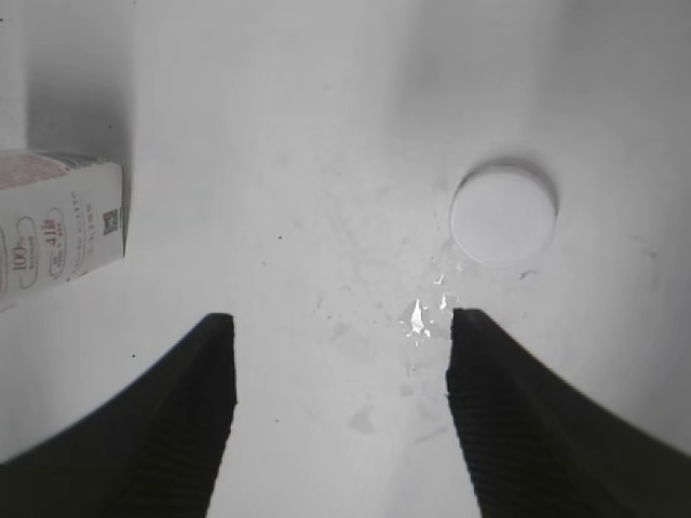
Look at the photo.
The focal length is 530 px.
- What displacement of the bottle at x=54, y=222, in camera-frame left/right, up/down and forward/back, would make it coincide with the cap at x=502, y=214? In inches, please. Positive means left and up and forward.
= (-7.2, +0.1, -0.4)
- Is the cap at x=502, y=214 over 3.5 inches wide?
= no
